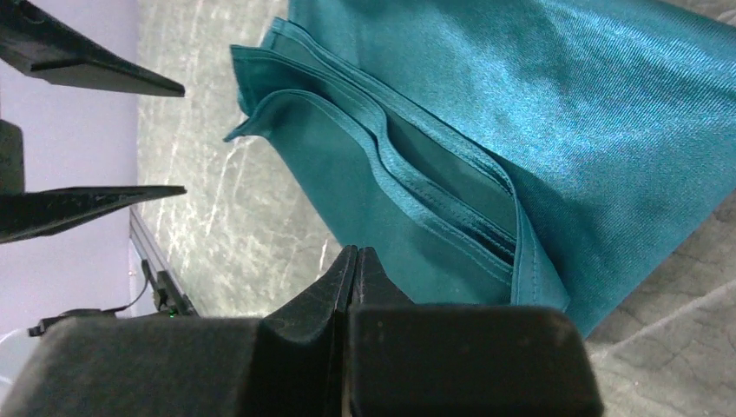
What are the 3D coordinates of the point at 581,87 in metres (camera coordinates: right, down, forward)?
(0.070, -0.040, 0.127)

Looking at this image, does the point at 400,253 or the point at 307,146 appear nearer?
the point at 400,253

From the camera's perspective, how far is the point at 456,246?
0.16 m

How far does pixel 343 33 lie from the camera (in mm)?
212

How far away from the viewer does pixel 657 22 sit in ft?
0.35

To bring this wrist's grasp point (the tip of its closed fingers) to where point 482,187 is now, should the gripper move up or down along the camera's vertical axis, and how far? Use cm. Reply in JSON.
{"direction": "up", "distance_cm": 2.7}

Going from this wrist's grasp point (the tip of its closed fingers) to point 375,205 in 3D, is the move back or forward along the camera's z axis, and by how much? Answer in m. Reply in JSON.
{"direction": "forward", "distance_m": 0.044}

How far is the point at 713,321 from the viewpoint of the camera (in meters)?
0.11

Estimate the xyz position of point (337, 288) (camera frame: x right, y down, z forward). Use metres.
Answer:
(-0.010, 0.021, 0.098)

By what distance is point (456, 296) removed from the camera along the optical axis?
0.16 metres

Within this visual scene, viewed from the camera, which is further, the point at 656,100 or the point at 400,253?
the point at 400,253

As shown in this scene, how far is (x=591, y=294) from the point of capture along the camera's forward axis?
130 mm

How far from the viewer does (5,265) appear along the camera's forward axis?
0.57 m

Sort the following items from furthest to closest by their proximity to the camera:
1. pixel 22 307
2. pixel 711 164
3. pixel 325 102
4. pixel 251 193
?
pixel 22 307 → pixel 251 193 → pixel 325 102 → pixel 711 164

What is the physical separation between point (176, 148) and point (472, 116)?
1.368 ft

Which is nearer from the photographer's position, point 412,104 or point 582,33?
point 582,33

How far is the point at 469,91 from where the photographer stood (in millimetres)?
160

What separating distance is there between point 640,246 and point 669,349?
3.5cm

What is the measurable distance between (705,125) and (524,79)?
58 millimetres

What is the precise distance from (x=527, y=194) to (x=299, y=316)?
0.10 m

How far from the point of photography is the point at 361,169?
0.655 feet

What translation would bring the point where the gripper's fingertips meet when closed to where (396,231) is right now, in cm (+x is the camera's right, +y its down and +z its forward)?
(1.6, -0.7, 3.3)

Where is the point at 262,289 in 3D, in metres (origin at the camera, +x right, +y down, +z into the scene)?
(-0.097, 0.072, 0.326)

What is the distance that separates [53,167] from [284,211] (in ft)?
1.63

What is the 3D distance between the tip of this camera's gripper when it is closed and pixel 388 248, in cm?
4.0

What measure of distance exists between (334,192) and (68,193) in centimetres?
12.7

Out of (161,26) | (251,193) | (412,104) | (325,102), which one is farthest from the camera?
(161,26)
